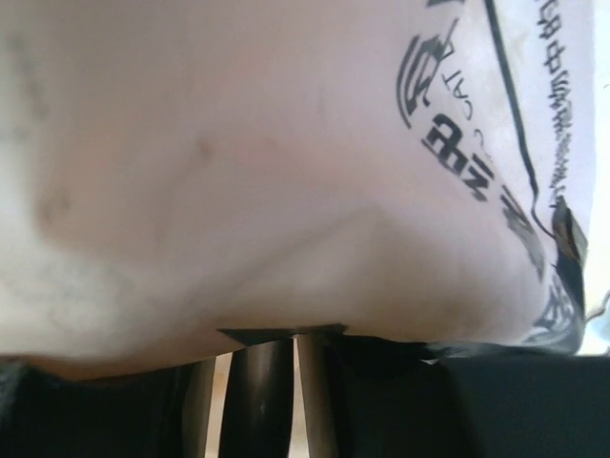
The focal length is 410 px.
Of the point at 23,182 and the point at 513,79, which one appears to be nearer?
the point at 23,182

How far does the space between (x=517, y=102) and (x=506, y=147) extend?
0.018 metres

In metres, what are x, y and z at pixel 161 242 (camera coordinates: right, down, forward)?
(-0.024, 0.002, 0.066)

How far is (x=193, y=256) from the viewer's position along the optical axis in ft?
0.222

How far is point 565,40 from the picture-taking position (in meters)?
0.169

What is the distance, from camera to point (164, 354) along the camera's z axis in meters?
0.072

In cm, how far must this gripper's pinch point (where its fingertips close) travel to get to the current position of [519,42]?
13.6

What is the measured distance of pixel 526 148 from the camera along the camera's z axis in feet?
0.572

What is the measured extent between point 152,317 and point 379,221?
4.4 centimetres

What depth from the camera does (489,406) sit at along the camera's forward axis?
0.109ft

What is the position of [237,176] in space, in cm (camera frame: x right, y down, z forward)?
(-1.2, -0.9, 7.0)

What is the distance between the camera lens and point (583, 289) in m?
0.200

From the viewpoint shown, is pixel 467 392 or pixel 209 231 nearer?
pixel 467 392

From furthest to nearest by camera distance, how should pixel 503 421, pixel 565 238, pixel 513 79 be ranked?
pixel 565 238 > pixel 513 79 > pixel 503 421

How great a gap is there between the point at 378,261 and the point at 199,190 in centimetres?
3.6

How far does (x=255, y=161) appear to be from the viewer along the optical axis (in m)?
0.072

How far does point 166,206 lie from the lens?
0.218 ft

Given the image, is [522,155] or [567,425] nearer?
[567,425]

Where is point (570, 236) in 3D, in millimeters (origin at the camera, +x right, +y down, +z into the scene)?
(117, 3, 191)

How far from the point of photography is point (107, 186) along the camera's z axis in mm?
64

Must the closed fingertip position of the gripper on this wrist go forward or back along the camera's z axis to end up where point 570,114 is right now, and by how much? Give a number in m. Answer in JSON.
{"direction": "forward", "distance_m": 0.030}

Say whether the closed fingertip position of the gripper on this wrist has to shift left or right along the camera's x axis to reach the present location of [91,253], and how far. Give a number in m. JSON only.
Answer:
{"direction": "left", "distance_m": 0.017}

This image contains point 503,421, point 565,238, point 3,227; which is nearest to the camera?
point 503,421

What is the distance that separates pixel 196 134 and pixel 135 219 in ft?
0.058

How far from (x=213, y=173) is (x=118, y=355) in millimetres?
35

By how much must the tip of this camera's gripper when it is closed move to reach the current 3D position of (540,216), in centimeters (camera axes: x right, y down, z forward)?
(11.5, -2.7, 3.2)

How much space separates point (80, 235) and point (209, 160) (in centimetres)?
2.4
